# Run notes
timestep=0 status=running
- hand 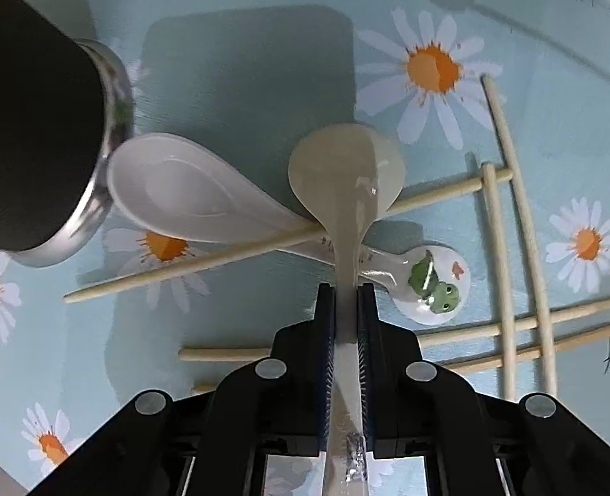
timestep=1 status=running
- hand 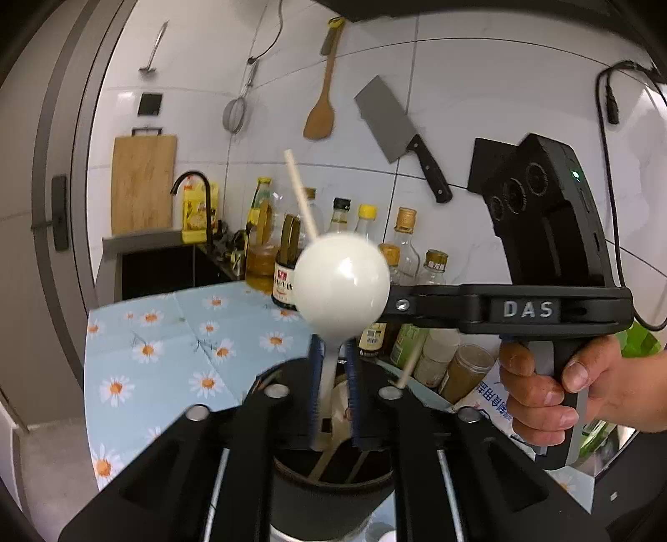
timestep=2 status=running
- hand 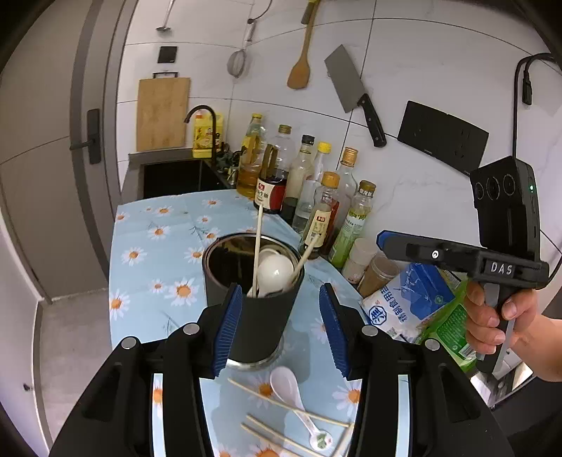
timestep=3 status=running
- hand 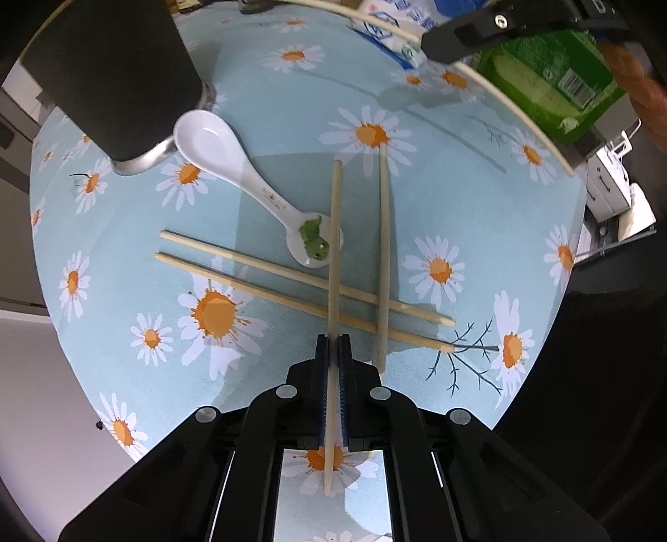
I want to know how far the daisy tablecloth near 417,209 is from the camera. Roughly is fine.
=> 15 cm
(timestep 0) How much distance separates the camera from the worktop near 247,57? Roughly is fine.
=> 14 cm
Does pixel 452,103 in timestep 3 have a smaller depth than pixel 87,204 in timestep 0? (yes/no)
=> No
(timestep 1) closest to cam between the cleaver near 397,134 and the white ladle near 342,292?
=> The white ladle
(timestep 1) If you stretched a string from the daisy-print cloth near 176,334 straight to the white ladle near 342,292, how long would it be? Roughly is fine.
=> 43 cm
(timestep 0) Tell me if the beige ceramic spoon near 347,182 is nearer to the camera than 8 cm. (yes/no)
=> No
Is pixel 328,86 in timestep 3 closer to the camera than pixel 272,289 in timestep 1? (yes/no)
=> Yes
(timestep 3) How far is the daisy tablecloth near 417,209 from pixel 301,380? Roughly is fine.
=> 12 cm
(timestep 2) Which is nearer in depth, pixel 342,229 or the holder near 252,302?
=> The holder near 252,302
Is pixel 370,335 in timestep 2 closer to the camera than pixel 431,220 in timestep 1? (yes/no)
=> Yes
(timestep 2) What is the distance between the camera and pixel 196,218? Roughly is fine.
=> 56 cm
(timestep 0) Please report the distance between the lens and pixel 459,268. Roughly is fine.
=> 13 cm
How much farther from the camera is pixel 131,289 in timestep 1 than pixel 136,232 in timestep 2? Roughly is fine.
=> 26 cm
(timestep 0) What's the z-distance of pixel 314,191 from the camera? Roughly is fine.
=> 13 cm
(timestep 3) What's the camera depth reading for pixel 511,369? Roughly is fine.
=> 14 cm
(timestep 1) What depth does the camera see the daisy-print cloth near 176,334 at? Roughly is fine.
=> 39 cm
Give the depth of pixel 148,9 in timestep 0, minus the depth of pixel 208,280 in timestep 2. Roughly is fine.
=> -4 cm
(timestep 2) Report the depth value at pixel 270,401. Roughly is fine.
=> 23 cm
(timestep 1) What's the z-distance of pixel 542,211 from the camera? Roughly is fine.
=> 10 cm
